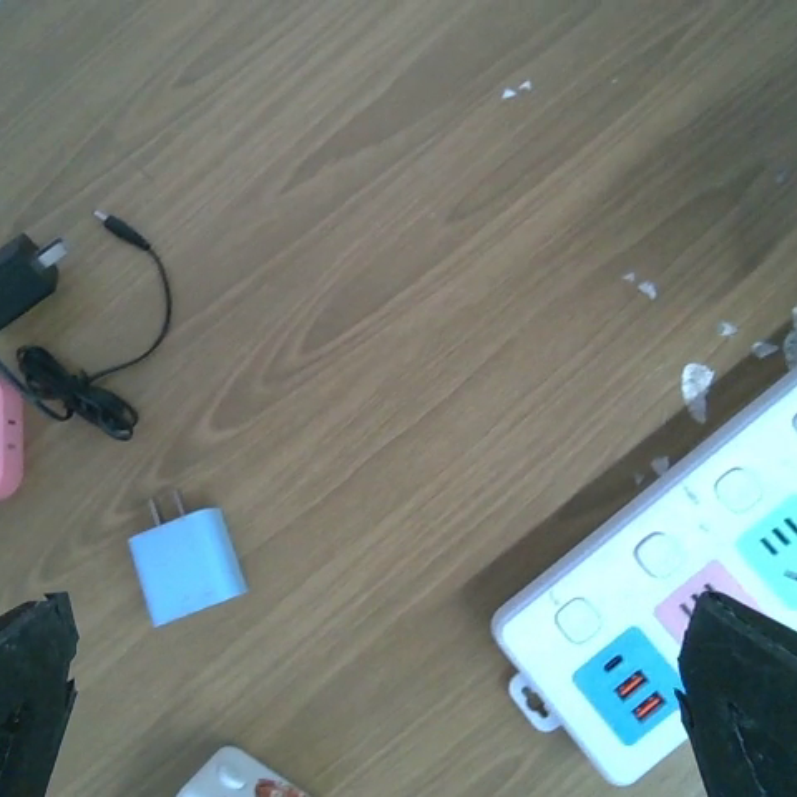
If each half of the frame held a separate inventory, which half's inventory, right or left, would contain the blue plug?
=> left
Hooking the blue plug and towing it leftward across the picture would take it which way, toward the centre or away from the centre?
=> away from the centre
